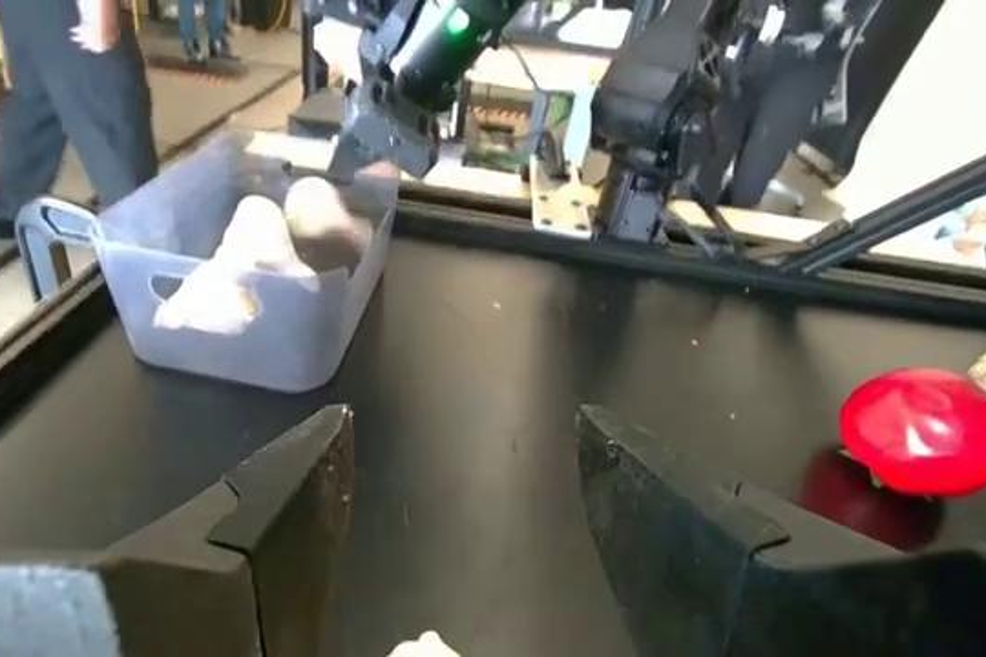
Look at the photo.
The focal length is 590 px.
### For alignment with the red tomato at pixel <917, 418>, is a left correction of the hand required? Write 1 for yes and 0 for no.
0

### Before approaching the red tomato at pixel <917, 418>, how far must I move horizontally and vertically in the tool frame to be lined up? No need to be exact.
right: 24 cm and down: 8 cm

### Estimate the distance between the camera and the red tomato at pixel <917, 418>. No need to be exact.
29 cm

